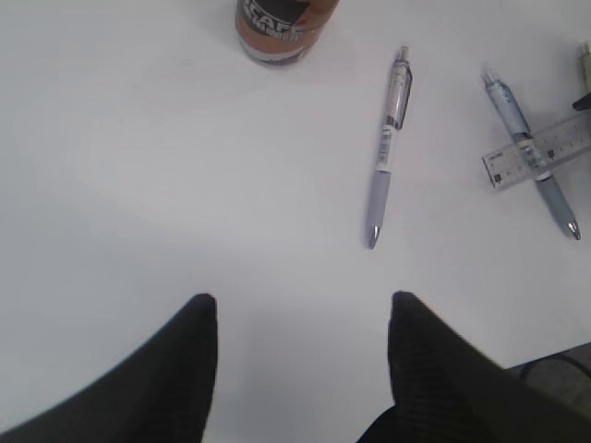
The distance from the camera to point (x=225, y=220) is 28.8 centimeters.
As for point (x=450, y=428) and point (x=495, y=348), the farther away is point (x=495, y=348).
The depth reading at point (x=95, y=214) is 27.1 centimeters.
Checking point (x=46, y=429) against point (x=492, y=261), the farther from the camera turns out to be point (x=492, y=261).
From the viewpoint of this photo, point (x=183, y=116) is 28.6 centimeters away.
